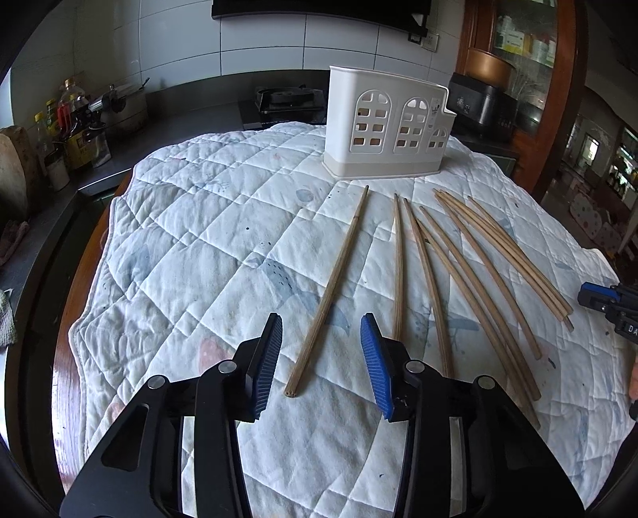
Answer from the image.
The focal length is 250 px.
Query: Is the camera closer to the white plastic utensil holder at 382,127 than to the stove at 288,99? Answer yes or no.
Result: Yes.
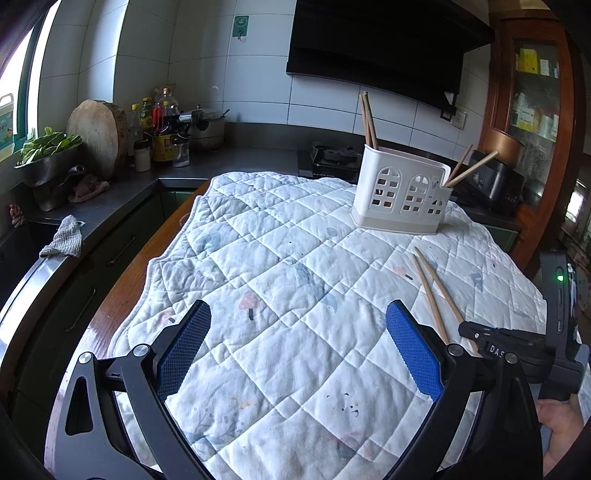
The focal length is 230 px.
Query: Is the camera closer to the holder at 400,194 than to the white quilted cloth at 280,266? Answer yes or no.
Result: No.
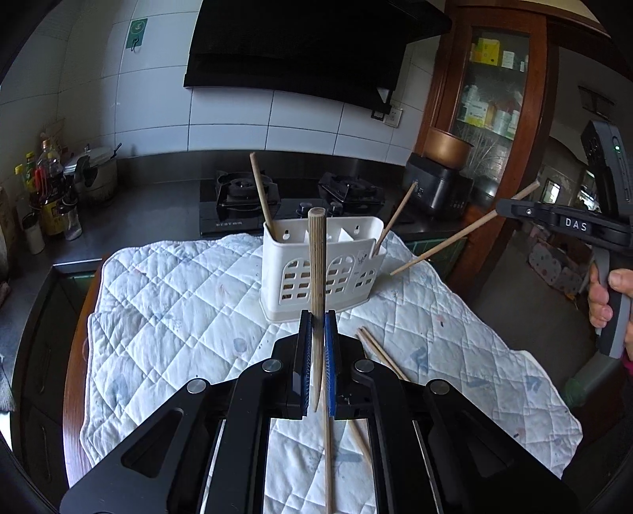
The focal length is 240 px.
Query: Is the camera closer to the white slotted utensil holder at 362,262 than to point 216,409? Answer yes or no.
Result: No.
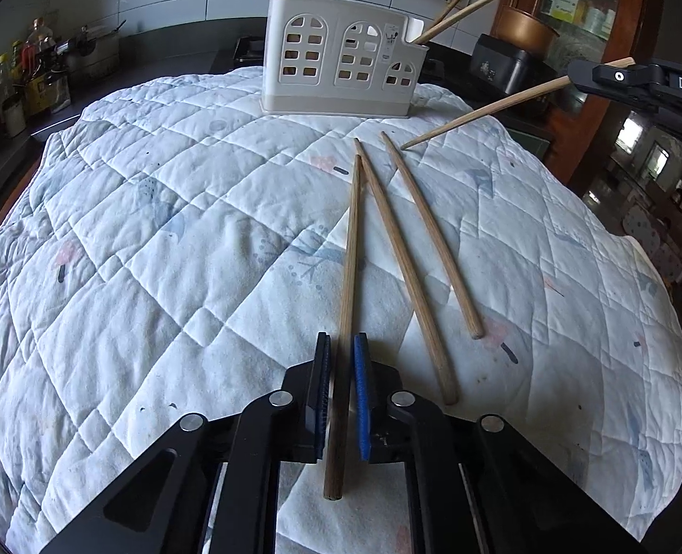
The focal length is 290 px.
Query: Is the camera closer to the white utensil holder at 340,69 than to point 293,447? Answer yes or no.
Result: No.
